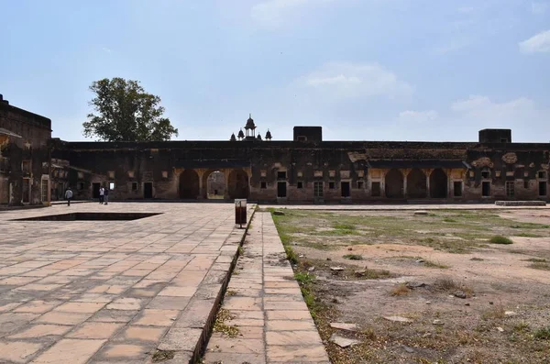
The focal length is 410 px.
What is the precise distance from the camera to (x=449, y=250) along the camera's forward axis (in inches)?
336

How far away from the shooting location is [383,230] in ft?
41.3

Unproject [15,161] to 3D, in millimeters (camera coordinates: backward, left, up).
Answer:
(-19562, 12450, 966)

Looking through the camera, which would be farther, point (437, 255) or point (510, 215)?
point (510, 215)

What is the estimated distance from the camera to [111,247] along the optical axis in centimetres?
726

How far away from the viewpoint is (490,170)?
115ft

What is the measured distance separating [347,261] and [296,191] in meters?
26.2

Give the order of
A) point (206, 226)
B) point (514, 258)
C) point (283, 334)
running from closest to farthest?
point (283, 334) < point (514, 258) < point (206, 226)

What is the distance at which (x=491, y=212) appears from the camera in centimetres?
2300

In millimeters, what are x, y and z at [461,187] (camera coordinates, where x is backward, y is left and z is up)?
(-34656, -15832, -467)

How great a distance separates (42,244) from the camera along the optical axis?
7562 millimetres

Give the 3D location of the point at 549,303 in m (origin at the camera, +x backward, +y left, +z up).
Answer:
(-4.60, -3.09, -1.36)

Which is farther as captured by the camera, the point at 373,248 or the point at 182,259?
the point at 373,248

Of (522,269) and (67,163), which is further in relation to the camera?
(67,163)

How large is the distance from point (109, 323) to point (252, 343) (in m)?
1.15

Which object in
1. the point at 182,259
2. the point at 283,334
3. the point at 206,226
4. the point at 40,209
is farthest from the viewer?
the point at 40,209

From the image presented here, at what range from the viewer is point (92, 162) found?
3281 cm

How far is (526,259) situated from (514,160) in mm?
32172

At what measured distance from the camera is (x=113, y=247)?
286 inches

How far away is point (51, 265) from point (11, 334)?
9.20 ft

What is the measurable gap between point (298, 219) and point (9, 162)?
13.9 meters

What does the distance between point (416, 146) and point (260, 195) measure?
45.8ft

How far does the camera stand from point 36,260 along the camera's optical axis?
587cm
